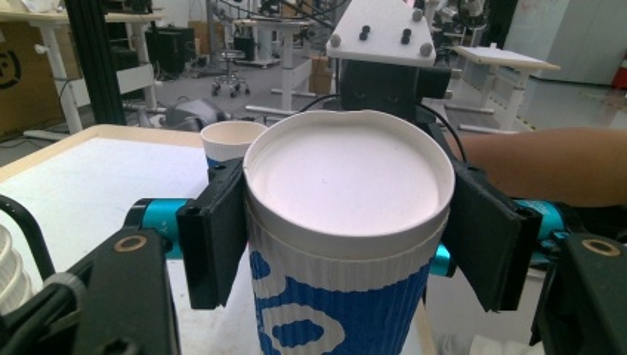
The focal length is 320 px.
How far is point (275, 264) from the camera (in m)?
0.080
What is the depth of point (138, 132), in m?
0.604
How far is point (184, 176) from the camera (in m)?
0.456
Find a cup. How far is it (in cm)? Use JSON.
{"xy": [349, 172], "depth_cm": 9.1}
